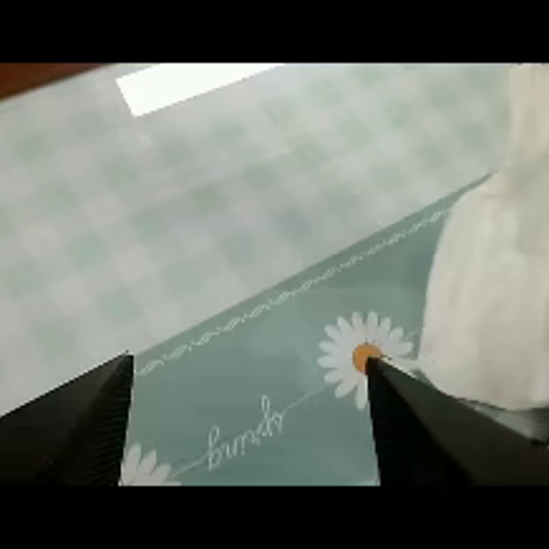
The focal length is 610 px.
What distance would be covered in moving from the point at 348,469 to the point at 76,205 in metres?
0.43

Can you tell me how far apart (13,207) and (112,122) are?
166 millimetres

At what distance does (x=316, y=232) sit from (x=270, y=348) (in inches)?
6.46

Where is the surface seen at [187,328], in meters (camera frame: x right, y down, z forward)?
(-0.097, 0.061, 0.674)

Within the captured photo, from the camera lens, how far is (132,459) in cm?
60.6

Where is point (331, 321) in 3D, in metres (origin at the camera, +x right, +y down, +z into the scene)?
(0.066, 0.055, 0.712)

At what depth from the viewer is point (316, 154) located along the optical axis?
0.80 metres

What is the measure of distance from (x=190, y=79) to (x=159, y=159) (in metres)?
0.14

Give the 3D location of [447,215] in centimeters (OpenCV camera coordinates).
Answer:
(22.8, -7.8, 80.7)

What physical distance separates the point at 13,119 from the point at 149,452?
438 millimetres

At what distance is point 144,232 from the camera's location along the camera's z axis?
71.1 centimetres

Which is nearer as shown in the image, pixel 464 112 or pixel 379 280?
pixel 379 280

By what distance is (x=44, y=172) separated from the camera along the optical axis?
2.354 ft

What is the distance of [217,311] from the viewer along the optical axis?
0.69 metres

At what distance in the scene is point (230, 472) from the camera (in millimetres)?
622

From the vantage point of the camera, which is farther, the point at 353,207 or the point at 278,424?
the point at 353,207

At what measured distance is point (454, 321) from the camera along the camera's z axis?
74.3 centimetres

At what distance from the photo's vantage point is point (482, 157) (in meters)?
0.86

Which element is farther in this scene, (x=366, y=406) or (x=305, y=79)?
(x=305, y=79)

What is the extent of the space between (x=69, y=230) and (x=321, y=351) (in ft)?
1.06

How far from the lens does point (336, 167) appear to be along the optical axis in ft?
2.63
